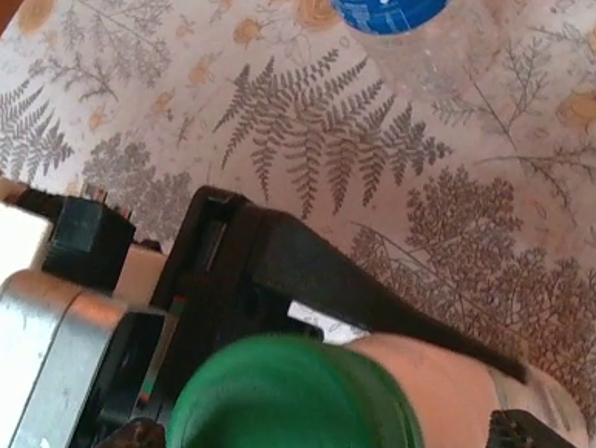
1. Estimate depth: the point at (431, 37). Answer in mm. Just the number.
266
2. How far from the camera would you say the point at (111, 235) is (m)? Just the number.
0.126
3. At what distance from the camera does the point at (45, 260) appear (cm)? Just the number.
11.8
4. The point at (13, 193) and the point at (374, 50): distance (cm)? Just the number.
19.8
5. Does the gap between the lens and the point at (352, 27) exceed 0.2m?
Yes.
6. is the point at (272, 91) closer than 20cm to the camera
No.
